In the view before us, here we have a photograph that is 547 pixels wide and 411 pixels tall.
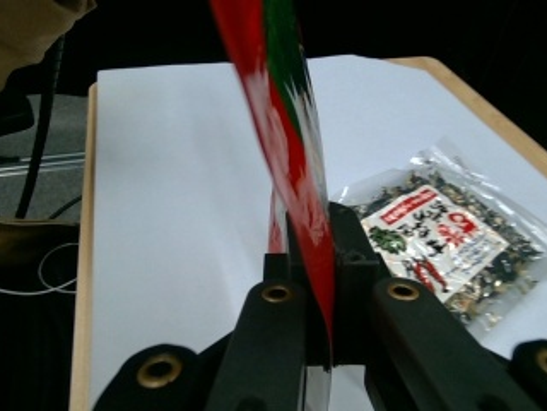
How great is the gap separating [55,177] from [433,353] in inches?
58.70

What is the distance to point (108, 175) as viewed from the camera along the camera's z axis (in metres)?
0.393

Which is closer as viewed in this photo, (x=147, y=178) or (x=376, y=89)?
(x=147, y=178)

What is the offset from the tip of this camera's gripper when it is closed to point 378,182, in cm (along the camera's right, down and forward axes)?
(10.0, -3.1, 28.3)

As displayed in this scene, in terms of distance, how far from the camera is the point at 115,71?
529 mm

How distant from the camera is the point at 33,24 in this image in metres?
0.336

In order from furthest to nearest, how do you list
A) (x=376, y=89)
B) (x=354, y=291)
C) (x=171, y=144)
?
(x=376, y=89) > (x=171, y=144) > (x=354, y=291)

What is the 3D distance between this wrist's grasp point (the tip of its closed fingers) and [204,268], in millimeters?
228

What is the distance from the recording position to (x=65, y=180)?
131.4 cm

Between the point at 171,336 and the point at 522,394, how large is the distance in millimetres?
269

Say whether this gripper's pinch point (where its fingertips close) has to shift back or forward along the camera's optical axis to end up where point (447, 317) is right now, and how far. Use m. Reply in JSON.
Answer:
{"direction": "back", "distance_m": 0.050}

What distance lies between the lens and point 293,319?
0.208ft

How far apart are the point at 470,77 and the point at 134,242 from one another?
61.84 inches

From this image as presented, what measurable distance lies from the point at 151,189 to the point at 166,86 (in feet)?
0.647

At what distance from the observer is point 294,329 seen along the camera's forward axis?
0.061m

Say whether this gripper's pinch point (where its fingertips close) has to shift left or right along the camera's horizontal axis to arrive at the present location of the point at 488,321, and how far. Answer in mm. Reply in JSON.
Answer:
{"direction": "right", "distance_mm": 159}

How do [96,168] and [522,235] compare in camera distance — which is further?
[96,168]

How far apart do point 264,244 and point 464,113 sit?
37.3cm

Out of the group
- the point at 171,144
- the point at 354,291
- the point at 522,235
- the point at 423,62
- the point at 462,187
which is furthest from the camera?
the point at 423,62

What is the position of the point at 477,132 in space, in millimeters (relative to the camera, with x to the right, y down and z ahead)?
(277, -99, 492)

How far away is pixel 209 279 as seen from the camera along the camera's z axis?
31.5 cm

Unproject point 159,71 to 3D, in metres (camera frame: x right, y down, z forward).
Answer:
(-0.163, -0.193, 0.539)

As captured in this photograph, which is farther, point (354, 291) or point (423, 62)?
point (423, 62)

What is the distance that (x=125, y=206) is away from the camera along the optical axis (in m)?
0.365

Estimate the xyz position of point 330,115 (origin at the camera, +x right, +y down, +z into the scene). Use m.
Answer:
(0.077, -0.120, 0.495)

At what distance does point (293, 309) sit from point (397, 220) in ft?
1.003

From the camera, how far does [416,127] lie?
490 mm
